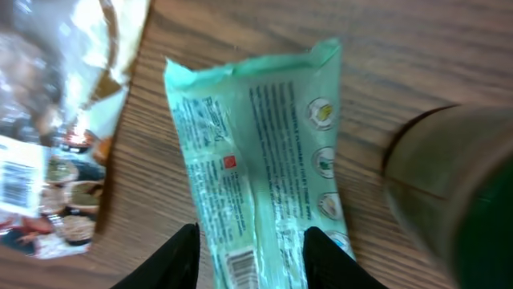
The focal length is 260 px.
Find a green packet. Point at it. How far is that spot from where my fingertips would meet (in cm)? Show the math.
Where the fingertips would meet: pixel (253, 239), depth ≈ 9.5 cm
Green packet: pixel (264, 160), depth ≈ 11.2 cm
Forward = object depth − fingertip depth = 11.2 − 9.5 = 1.7 cm
Right of the fingertips ≈ 0.5 cm
Down from the fingertips ≈ -2.7 cm
Total distance = √(forward² + right² + down²) = √(1.7² + 0.5² + (-2.7)²) = 3.2 cm
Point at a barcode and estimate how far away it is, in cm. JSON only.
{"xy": [243, 265], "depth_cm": 12.4}
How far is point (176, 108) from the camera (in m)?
0.113
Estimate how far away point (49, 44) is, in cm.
12.2
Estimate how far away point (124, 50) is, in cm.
13.0
